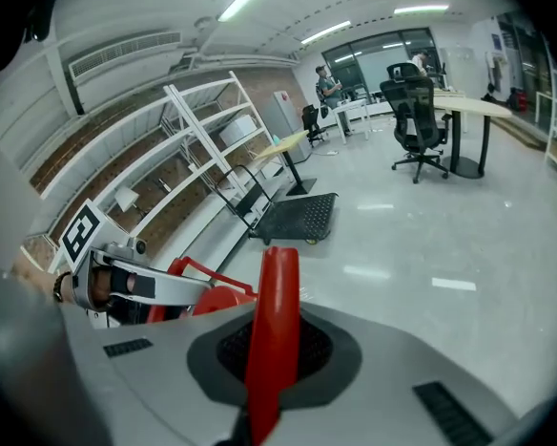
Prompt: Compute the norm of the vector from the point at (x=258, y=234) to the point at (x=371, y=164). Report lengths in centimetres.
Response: approximately 185.8 centimetres

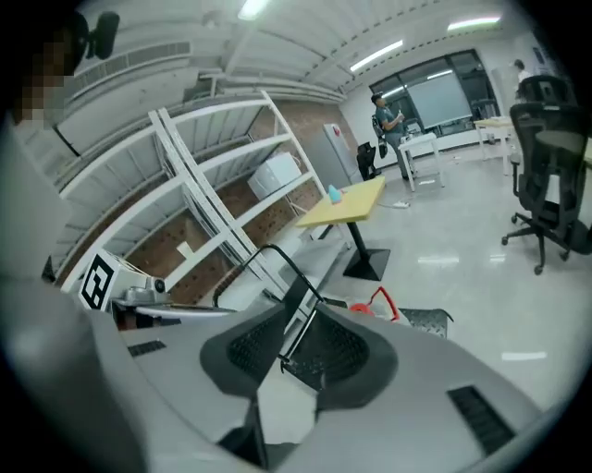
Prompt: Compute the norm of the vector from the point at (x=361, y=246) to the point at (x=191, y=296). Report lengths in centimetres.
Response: approximately 170.8 centimetres

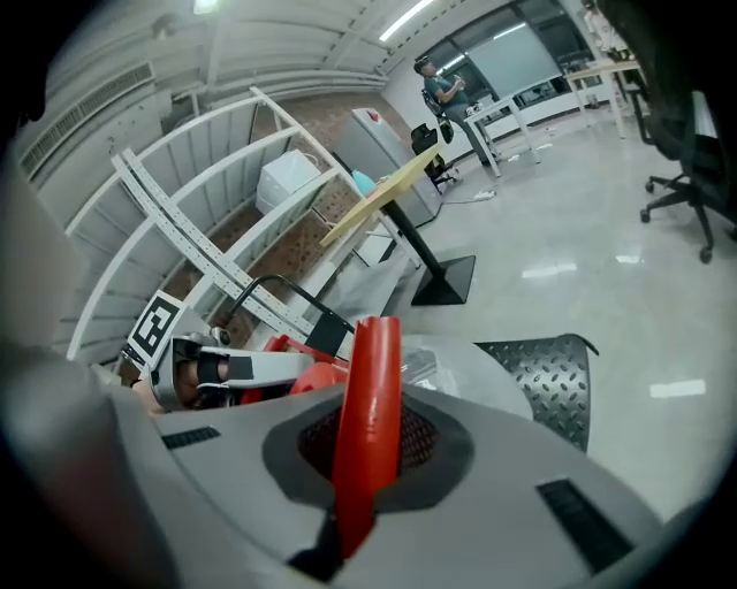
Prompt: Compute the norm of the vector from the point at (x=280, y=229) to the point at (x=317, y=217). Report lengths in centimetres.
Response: approximately 49.8 centimetres

